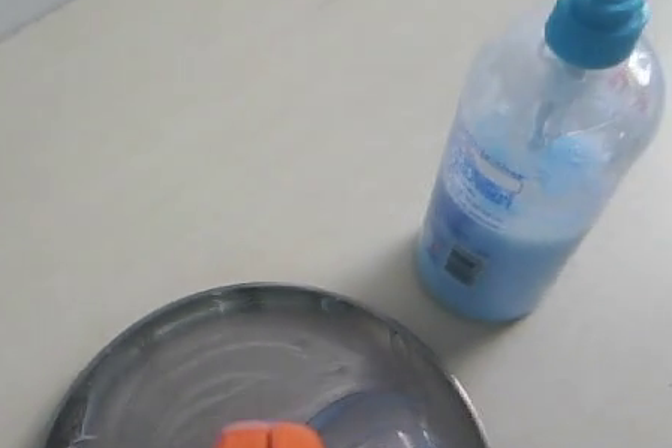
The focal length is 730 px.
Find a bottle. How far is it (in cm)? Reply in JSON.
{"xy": [563, 96], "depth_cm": 30.6}
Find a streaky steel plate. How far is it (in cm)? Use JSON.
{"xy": [237, 352], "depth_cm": 45.8}
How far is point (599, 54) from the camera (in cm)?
29.0
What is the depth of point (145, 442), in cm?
43.3
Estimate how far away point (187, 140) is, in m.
0.54
